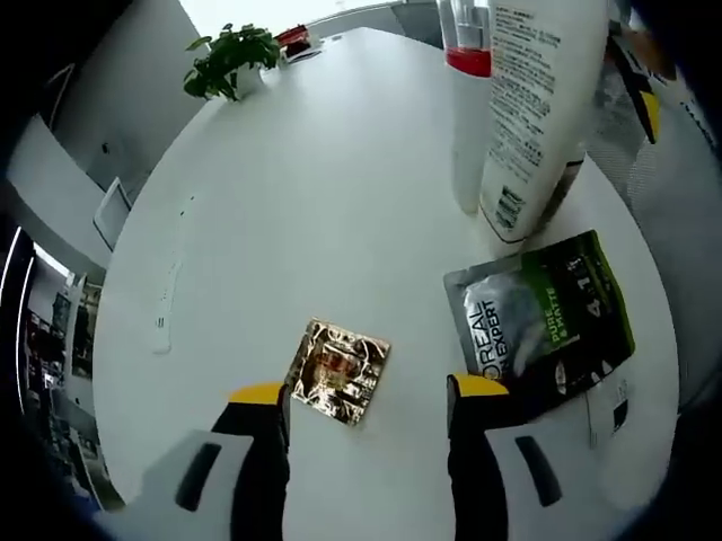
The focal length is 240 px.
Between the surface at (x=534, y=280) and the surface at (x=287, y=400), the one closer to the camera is the surface at (x=287, y=400).
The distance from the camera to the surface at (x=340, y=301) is 178 mm.
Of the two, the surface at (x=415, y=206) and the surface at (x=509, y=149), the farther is the surface at (x=415, y=206).
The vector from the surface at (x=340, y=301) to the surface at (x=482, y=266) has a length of 109 mm.
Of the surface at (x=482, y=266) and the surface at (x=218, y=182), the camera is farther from the surface at (x=218, y=182).
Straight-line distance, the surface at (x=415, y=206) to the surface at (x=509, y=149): 115 mm.
